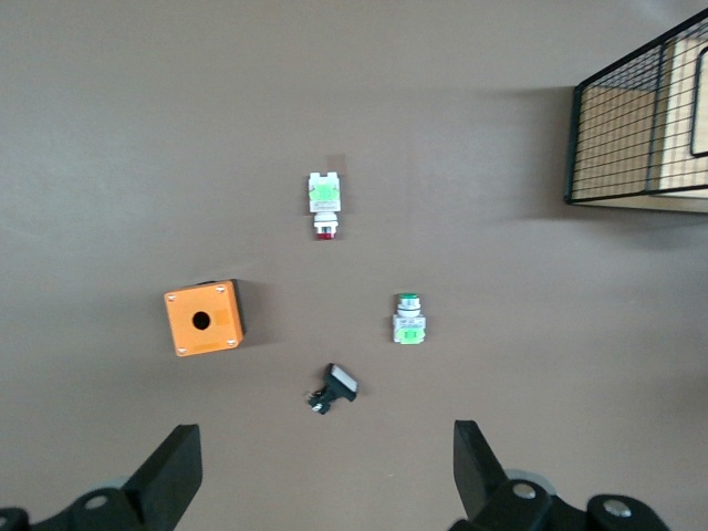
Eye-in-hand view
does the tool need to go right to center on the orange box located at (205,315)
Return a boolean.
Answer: false
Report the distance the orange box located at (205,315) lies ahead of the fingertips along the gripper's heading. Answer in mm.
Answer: about 339mm
